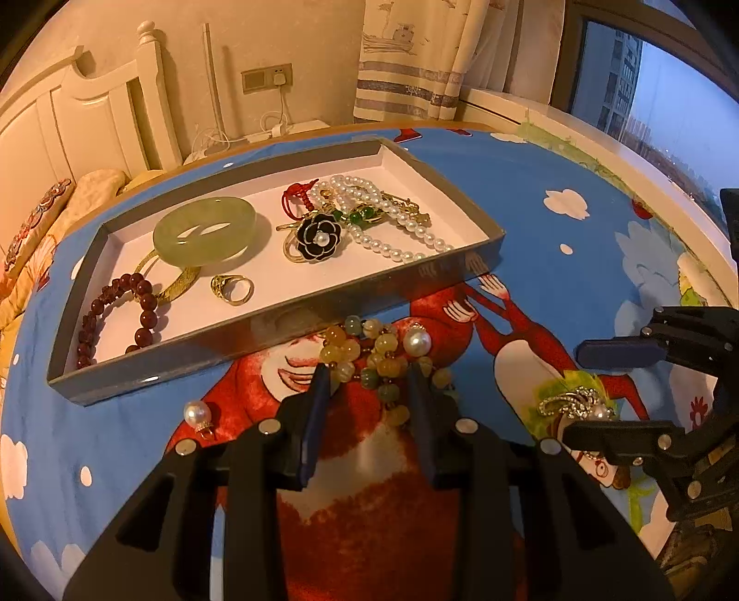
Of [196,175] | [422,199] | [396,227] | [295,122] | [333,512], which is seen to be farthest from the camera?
[295,122]

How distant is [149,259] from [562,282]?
1.017 ft

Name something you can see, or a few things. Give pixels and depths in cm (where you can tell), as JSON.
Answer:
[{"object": "pearl necklace", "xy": [410, 226]}, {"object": "grey tray", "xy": [184, 362], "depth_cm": 11.5}, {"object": "jade bangle", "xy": [206, 230]}, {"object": "pearl drop", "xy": [417, 340], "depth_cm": 13.1}, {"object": "black flower brooch", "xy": [318, 237], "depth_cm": 15.9}, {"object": "gold ring", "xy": [232, 288]}]

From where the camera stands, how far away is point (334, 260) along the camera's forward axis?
175 millimetres

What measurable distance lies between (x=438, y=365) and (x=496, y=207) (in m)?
0.17

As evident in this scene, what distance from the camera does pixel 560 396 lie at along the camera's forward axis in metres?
0.12

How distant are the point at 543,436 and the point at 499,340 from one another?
0.06 meters

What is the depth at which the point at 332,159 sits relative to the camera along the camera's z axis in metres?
0.24

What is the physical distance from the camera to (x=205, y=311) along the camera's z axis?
14.8 centimetres

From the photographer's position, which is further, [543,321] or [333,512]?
[543,321]

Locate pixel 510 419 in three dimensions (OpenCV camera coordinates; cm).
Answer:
(6.7, 5.4, 11.5)

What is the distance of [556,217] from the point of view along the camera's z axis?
0.747 feet

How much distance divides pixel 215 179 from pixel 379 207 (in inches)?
5.93

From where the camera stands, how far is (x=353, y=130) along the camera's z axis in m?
0.34

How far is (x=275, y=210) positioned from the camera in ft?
0.69

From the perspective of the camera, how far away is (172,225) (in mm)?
164

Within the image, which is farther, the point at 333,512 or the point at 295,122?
the point at 295,122

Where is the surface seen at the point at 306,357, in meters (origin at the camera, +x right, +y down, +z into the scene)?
(-0.030, 0.026, 0.134)
